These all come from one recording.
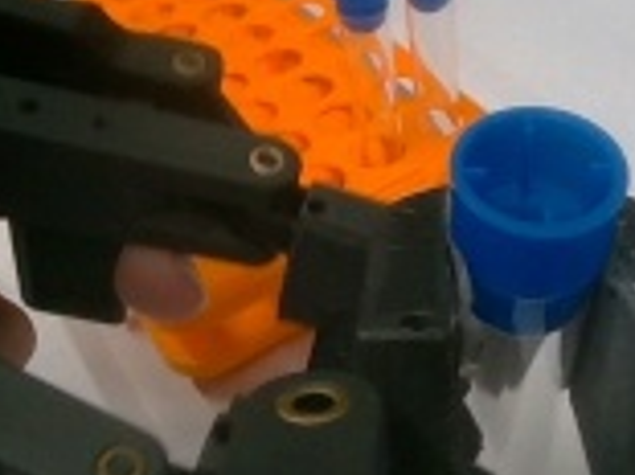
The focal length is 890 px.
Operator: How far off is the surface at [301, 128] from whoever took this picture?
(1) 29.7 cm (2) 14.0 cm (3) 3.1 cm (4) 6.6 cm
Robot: 1
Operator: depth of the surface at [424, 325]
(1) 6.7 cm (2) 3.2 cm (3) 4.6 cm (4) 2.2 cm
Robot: 1
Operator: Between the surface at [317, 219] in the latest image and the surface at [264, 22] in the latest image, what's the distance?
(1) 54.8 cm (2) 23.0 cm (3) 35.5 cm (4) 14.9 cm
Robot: 2
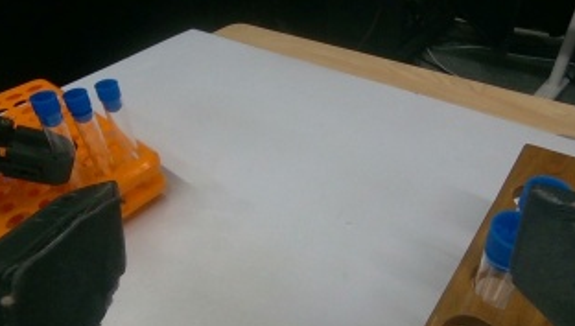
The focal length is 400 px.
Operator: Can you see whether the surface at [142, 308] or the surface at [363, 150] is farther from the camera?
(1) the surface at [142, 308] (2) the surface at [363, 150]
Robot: 2
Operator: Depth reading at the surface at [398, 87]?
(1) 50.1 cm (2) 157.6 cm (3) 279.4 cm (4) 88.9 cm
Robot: 1
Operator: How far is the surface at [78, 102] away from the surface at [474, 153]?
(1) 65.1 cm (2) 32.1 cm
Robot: 2
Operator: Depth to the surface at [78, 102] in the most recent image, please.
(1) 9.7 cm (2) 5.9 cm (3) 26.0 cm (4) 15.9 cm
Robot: 3
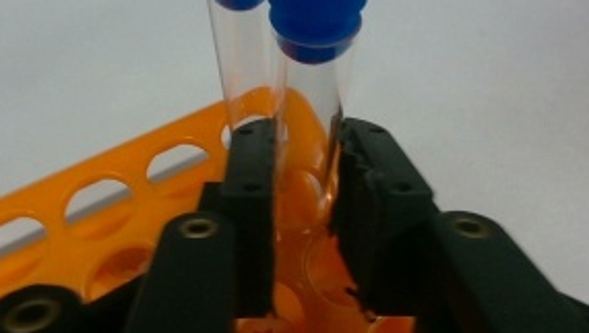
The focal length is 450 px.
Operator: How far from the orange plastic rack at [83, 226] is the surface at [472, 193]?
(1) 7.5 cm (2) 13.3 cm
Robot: 2
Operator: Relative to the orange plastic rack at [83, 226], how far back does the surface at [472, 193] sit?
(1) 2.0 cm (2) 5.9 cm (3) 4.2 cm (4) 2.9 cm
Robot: 2
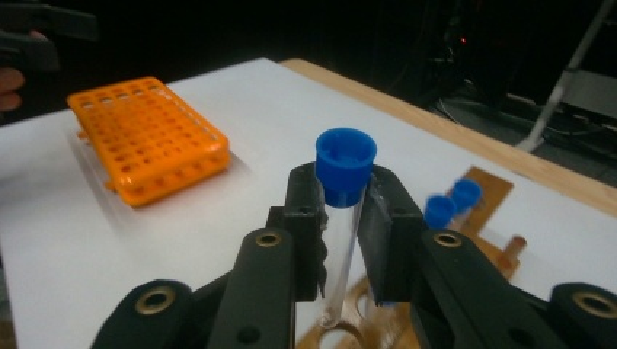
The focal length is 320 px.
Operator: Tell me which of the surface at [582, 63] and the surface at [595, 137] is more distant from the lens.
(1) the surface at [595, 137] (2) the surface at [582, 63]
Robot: 1
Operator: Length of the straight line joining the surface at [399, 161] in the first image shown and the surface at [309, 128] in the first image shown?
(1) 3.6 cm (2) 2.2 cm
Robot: 1
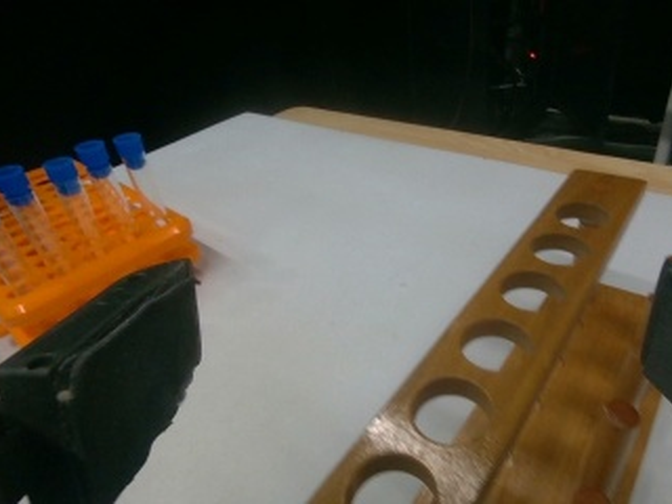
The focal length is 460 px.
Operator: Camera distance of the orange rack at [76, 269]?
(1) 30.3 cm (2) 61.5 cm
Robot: 1
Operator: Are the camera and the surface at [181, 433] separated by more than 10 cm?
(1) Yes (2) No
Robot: 1
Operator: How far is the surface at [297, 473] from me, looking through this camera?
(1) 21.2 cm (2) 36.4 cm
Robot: 1
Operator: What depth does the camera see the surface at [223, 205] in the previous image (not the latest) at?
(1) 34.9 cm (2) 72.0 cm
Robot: 1
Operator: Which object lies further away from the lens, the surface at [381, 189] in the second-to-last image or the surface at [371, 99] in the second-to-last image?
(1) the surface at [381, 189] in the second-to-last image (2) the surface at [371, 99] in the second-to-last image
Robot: 2
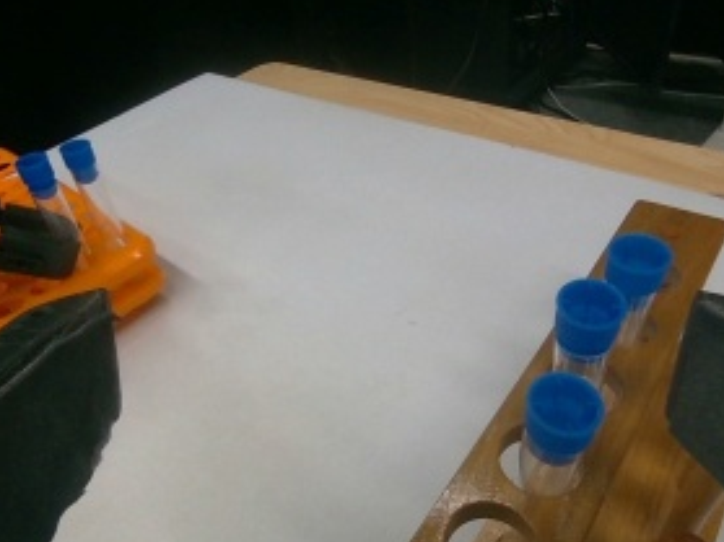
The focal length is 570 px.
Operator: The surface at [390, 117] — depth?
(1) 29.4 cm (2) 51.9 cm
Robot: 2
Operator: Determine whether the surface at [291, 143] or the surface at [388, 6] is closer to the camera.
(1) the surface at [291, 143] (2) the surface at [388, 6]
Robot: 1
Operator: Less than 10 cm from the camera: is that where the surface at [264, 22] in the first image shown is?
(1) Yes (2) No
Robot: 2
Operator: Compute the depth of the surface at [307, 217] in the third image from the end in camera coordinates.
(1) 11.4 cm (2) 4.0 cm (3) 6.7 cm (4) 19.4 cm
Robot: 3
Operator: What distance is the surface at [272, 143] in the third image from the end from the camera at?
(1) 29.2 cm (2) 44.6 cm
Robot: 2
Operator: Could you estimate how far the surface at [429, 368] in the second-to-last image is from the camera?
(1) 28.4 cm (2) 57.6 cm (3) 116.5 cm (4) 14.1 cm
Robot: 4
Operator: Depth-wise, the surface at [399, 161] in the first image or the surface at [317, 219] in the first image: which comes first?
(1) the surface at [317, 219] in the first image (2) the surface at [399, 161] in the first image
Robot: 1
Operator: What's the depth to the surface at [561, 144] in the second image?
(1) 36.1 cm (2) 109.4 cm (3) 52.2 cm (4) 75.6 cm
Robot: 1
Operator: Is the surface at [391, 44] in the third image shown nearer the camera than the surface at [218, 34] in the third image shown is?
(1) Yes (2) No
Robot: 2
